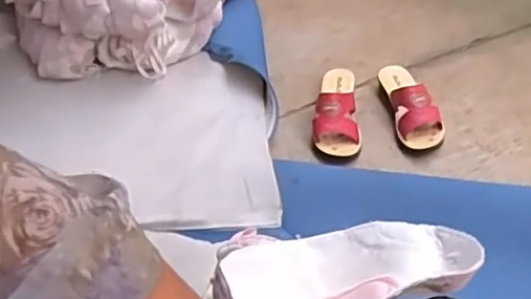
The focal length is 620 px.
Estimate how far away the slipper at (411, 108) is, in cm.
117.1
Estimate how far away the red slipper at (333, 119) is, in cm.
115.7
